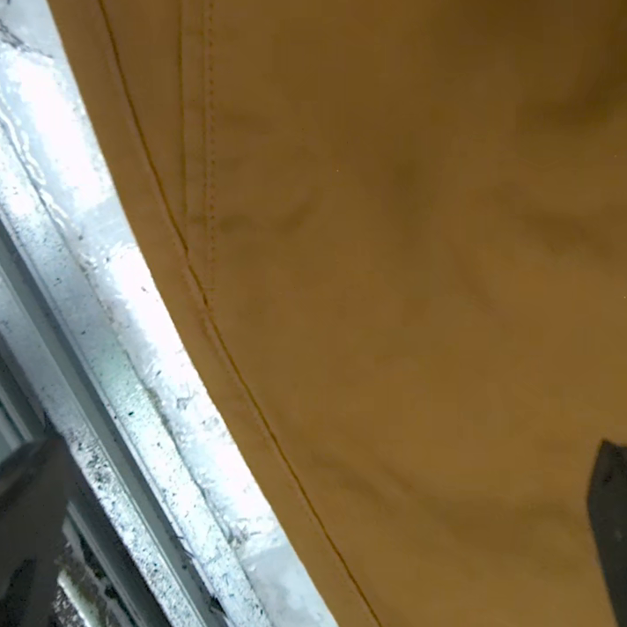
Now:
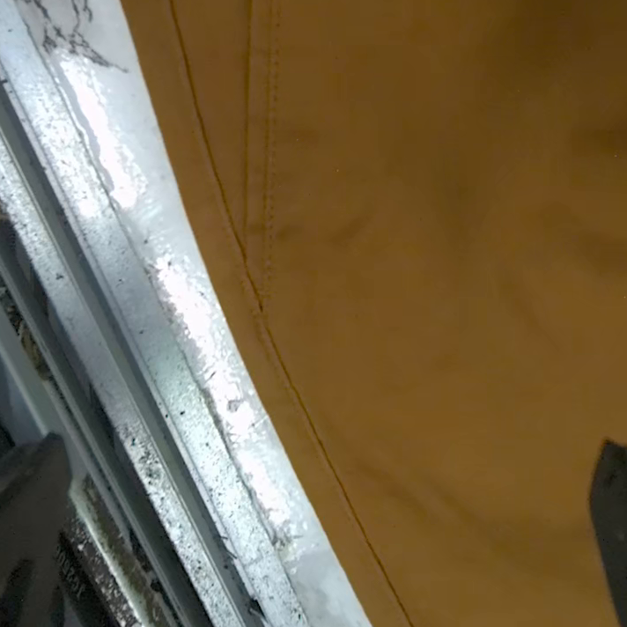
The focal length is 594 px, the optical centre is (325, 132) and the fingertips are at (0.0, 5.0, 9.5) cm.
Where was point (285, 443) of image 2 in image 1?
[237, 439]
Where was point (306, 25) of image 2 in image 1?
[241, 3]
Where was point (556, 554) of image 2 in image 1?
[514, 533]
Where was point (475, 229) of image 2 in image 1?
[424, 211]
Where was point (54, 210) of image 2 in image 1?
out of view
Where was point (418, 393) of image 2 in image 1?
[372, 380]
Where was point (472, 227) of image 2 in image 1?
[421, 209]
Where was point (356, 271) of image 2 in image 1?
[304, 259]
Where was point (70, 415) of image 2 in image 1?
[10, 422]
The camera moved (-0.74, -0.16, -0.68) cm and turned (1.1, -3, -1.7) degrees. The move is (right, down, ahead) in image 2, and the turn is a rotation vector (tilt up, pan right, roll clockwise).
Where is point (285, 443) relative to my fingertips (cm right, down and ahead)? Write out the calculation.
Match in image 1: (237, 439)
Lens distortion: small
Without the rotation = (237, 439) rotated by (-1.1, 3, 1.7) degrees = (259, 449)
Parallax in x = 259 - 285 = -26 px
Pixels from centre = 259 - 325 = -66 px
Depth = (focal length · move right - pixels from centre · move ahead) / parallax = (594 · (-0.74) - (-66) · (-0.68)) / (-26) = (-439.56 - 44.88) / (-26) = -484.44 / (-26) = 18.6 cm
Right of the camera ≈ -1.3 cm
Down from the camera ≈ 9.2 cm
Offset = (right, down, depth) - fingertips = (-1.3, 9.2, 18.6) - (0.0, 5.0, 9.5) = (-1.3, 4.2, 9.1) cm
If I closed now, would that point be between the fingertips? no
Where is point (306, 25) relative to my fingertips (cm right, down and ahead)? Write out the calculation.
Match in image 1: (241, 3)
Lens distortion: small
Without the rotation = (241, 3) rotated by (-1.1, 3, 1.7) degrees = (276, 14)
Parallax in x = 276 - 306 = -30 px
Pixels from centre = 276 - 325 = -49 px
Depth = (focal length · move right - pixels from centre · move ahead) / parallax = (594 · (-0.74) - (-49) · (-0.68)) / (-30) = (-439.56 - 33.32) / (-30) = -472.88 / (-30) = 15.8 cm
Right of the camera = (x - centre x) · depth / focal length = (306 - 325) · 15.8 / 594 = -0.5 cm
Down from the camera = (y - centre y) · depth / focal length = (25 - 132) · 15.8 / 594 = -2.8 cm
Offset = (right, down, depth) - fingertips = (-0.5, -2.8, 15.8) - (0.0, 5.0, 9.5) = (-0.5, -7.8, 6.3) cm
If I closed now, would that point be between the fingertips? no
